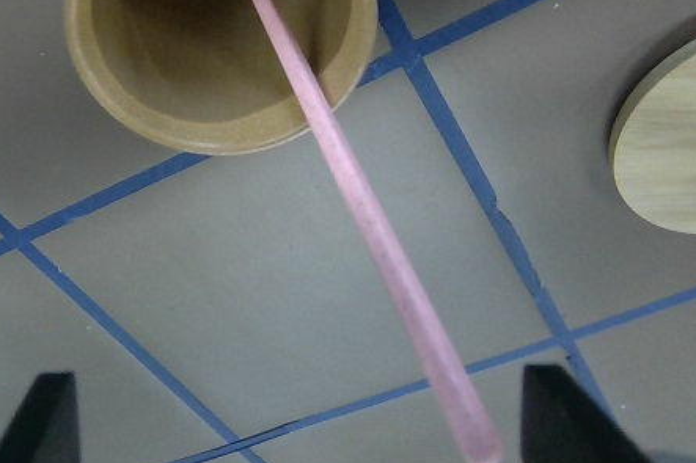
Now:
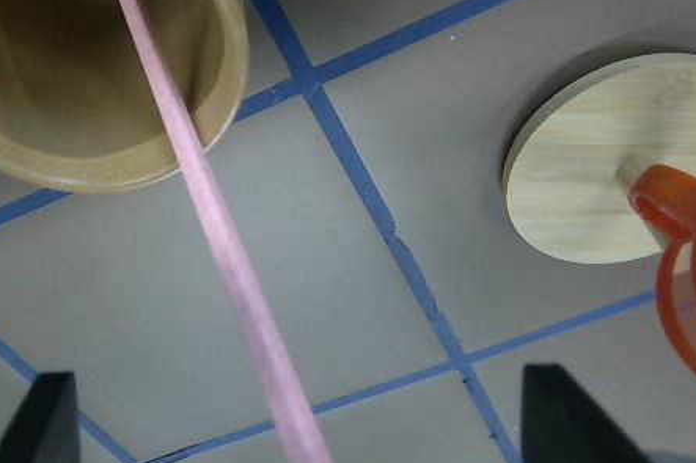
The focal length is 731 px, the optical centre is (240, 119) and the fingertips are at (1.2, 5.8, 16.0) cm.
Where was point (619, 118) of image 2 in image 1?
out of view
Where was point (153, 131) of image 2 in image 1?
[277, 96]
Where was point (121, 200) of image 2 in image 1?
[226, 177]
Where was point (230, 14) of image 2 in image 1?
out of view
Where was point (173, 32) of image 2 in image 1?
[287, 4]
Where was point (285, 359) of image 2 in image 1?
[425, 301]
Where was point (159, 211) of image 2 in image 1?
[262, 187]
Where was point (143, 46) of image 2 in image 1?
[267, 14]
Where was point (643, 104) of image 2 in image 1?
out of view
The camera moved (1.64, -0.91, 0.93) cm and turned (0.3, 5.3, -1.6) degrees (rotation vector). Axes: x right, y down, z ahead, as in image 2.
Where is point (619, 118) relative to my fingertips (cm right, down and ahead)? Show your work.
Match in image 1: out of view, so can't triangulate
Estimated depth ≈ 34.0 cm
Right of the camera = (x − centre x) × depth ÷ focal length = (619 − 240) × 34.0 ÷ 731 = 17.6 cm
Down from the camera = (y − centre y) × depth ÷ focal length = (118 − 119) × 34.0 ÷ 731 = 0.0 cm
From the fingertips = (right, down, depth) − fingertips = (17.6, 0.0, 34.0) − (1.2, 5.8, 16.0) = (16.4, -5.8, 18.0) cm
Is that point where the fingertips would close? no
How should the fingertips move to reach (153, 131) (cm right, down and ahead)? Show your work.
Match in image 1: (277, 96)
Lens distortion: small
Corrected for the turn = (277, 96) rotated by (-0.3, -5.3, 1.6) degrees = (210, 100)
Shift in x = 210 − 153 = 57 px
Pixels from centre = 210 − 240 = -30 px
Depth = (focal length × move right − pixels from centre × move ahead) ÷ shift = (731 × 1.64 − (-30) × 0.93) ÷ 57 = (1198.84 − (-27.9)) ÷ 57 = 1226.74 ÷ 57 = 21.5 cm
Right of the camera = (x − centre x) × depth ÷ focal length = (153 − 240) × 21.5 ÷ 731 = -2.6 cm
Down from the camera = (y − centre y) × depth ÷ focal length = (131 − 119) × 21.5 ÷ 731 = 0.4 cm
From the fingertips = (right, down, depth) − fingertips = (-2.6, 0.4, 21.5) − (1.2, 5.8, 16.0) = (-3.8, -5.4, 5.5) cm
Is that point where the fingertips would close? no
